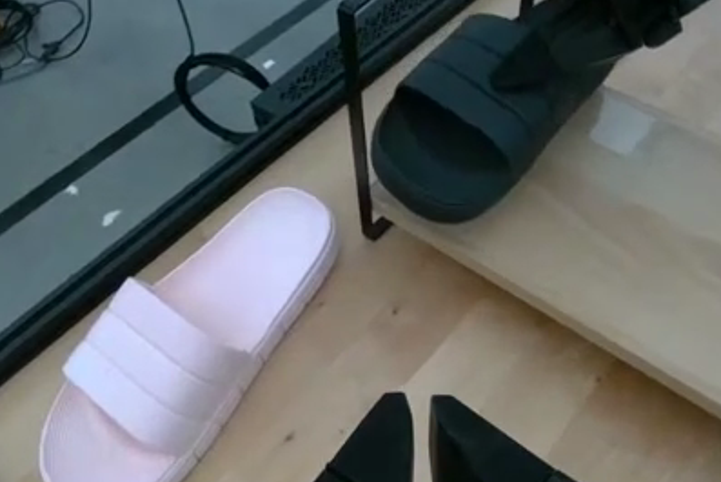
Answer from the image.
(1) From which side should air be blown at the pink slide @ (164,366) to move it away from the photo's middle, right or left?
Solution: right
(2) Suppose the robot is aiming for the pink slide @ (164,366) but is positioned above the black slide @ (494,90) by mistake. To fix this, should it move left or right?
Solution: left
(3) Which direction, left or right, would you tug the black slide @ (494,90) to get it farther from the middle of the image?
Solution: right
